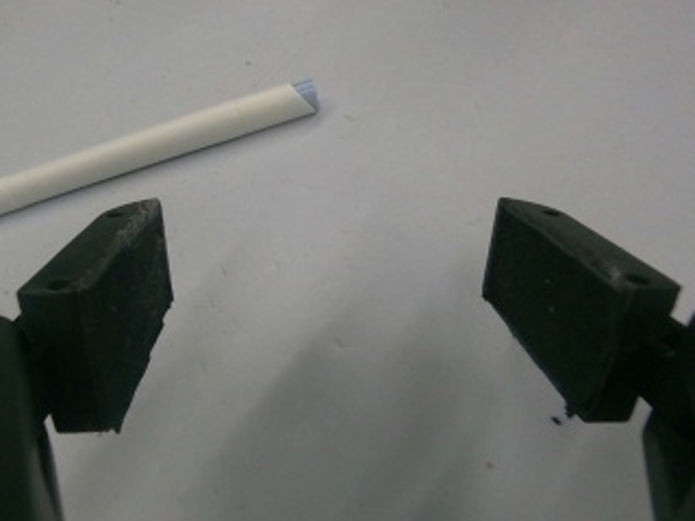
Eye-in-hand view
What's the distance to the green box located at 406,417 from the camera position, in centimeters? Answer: no green box in this image
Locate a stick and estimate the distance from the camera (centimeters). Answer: 131,153, 16.4 cm
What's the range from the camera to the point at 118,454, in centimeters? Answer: 11.5
